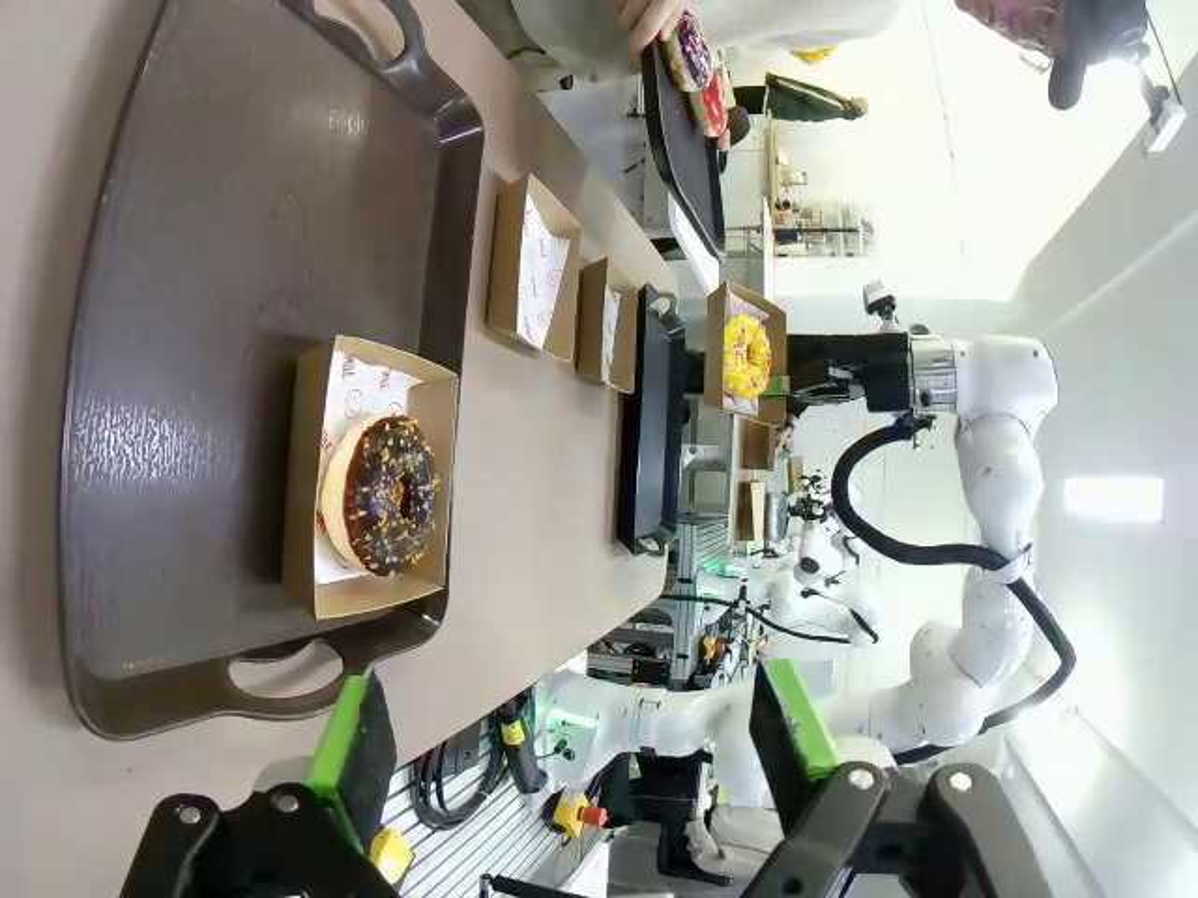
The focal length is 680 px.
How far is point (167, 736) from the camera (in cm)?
25.8
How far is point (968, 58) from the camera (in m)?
4.066
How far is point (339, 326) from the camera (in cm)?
37.9
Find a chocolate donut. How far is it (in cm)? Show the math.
Position in the image: (380, 485)
Edge pixels: (368, 569), (390, 416)
Size in the image = sqrt((390 - 368)^2 + (569 - 416)^2) = 155 px
Physical size: about 8.9 cm
Distance from the camera = focal length * physical size / size in the image = 680 * 8.9 / 155 = 39.0 cm
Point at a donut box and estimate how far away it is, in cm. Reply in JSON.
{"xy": [517, 285], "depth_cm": 54.7}
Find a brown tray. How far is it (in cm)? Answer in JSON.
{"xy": [289, 204], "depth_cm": 32.8}
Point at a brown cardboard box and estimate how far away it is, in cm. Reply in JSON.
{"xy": [435, 397], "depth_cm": 44.4}
